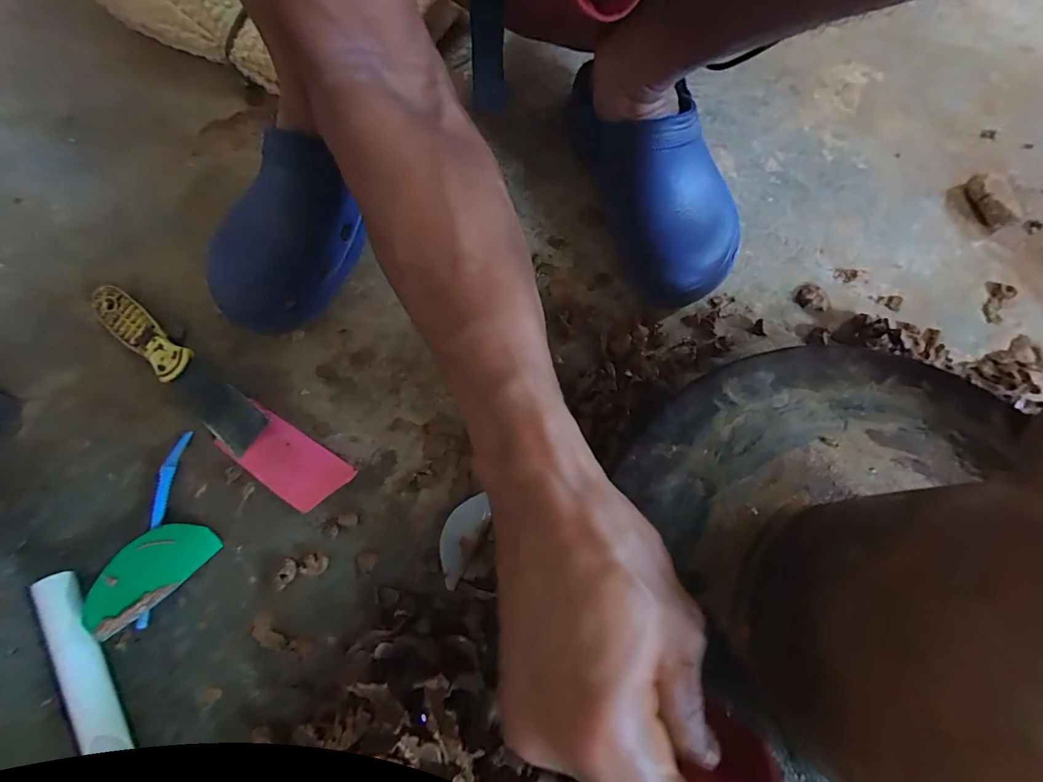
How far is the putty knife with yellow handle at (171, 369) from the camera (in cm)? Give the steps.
Endpoints: (92, 292), (256, 438)
True size ≈ 18.0 cm
Size in the image = √((256 − 92)² + (438 − 292)²) = 220 px
Focal length ≈ 460 px
Depth = focal length × true size ÷ size in the image = 460 × 18.0 ÷ 220 = 37.6 cm
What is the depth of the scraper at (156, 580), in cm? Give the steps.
Endpoints: (83, 624), (207, 527)
True size ≈ 11.1 cm
Size in the image = √((207 − 83)² + (624 − 527)²) = 157 px
Depth = focal length × true size ÷ size in the image = 460 × 11.1 ÷ 157 = 32.5 cm
